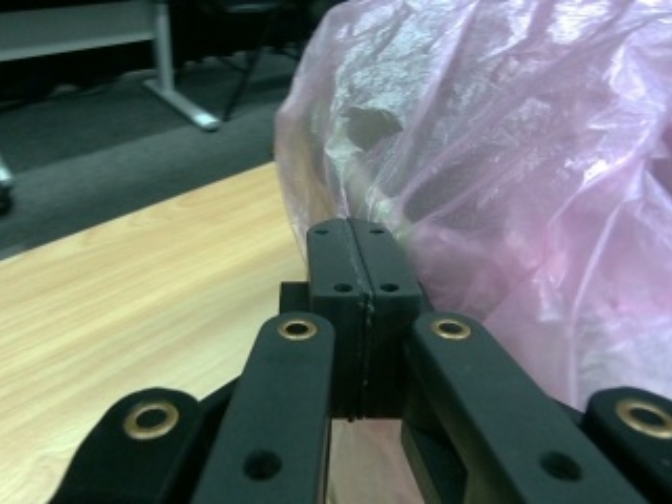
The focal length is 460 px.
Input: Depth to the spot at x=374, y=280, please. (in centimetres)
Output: 8.8 centimetres.
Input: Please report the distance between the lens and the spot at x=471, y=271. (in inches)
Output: 4.7 inches.
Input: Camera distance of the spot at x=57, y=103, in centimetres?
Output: 178.8 centimetres.
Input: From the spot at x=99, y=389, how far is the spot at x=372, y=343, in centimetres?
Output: 24.2 centimetres.
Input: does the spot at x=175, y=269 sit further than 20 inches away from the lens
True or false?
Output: False.
